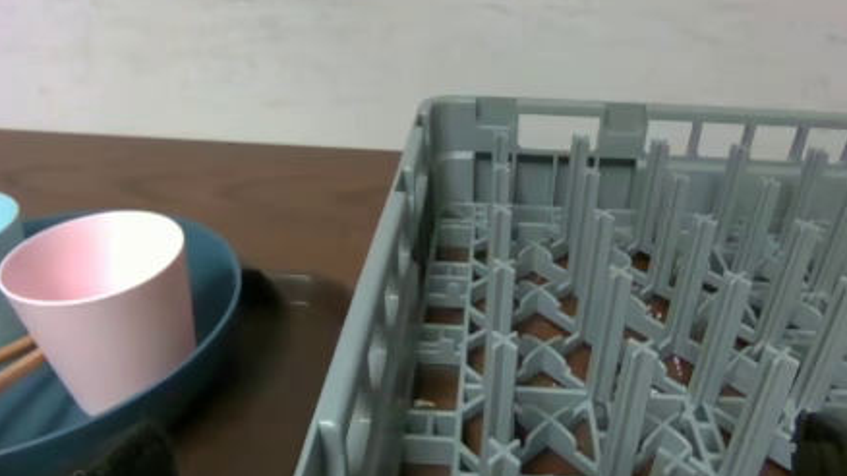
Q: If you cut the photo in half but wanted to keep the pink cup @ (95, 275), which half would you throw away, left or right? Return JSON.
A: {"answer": "right"}
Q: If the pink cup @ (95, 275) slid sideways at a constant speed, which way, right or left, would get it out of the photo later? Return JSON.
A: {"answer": "right"}
